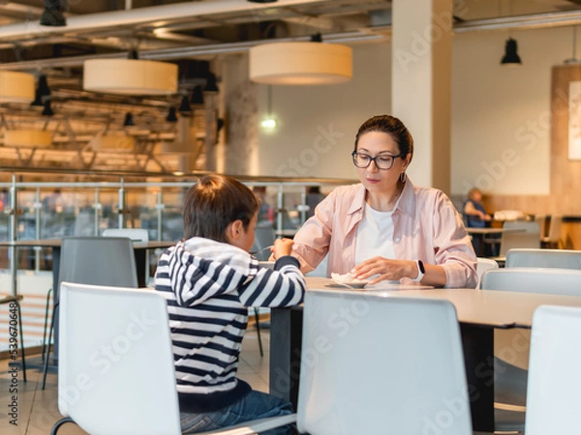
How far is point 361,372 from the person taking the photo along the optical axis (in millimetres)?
1729

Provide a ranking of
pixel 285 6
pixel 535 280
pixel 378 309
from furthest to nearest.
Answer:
pixel 285 6, pixel 535 280, pixel 378 309

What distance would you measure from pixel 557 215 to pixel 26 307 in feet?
23.2

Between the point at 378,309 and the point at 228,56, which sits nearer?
the point at 378,309

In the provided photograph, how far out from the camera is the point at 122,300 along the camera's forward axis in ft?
5.94

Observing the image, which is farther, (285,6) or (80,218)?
(285,6)

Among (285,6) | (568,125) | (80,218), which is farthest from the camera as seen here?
(568,125)

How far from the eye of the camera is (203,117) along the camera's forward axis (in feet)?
56.9

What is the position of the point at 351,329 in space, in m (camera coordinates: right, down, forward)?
(0.12, 0.22, 1.73)

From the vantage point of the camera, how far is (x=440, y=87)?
7.73 m

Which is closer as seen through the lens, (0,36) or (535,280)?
(535,280)

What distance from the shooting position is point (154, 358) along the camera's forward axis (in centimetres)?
180

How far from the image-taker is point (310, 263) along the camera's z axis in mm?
2859

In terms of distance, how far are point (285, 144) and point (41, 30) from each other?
16.8 ft

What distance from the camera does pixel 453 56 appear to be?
13234 millimetres

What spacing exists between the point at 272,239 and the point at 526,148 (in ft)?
25.3

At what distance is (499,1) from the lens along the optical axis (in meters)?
12.2

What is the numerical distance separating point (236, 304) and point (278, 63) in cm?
500

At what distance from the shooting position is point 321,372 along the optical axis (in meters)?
1.81

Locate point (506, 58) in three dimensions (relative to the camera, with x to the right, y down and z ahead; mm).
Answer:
(2773, -2041, 11125)

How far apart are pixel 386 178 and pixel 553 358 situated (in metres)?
1.15

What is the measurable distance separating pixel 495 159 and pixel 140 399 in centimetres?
1162

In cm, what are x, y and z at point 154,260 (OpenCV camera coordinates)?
(-140, 44, 891)
